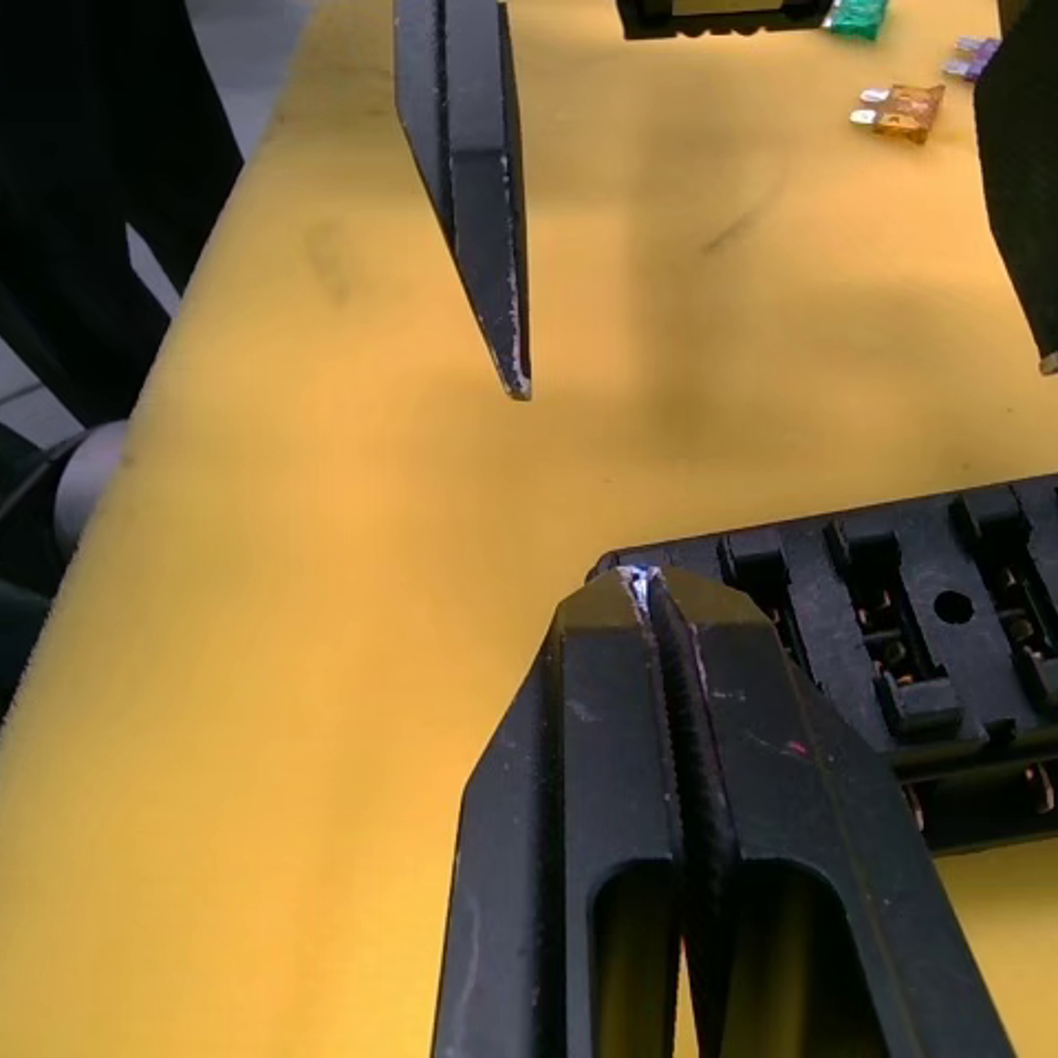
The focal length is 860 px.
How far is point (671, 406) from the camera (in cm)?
16.3
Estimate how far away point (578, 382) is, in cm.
16.8
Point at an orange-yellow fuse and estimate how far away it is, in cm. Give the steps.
Location: (898, 111)
Edge pixels: (860, 98), (935, 116)
Size in pixels = √((935 − 860)² + (116 − 98)²) = 77 px
Real size ≈ 1.8 cm
Distance = focal length × real size / size in pixels = 860 × 1.8 / 77 = 20.1 cm
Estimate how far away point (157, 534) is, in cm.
15.7
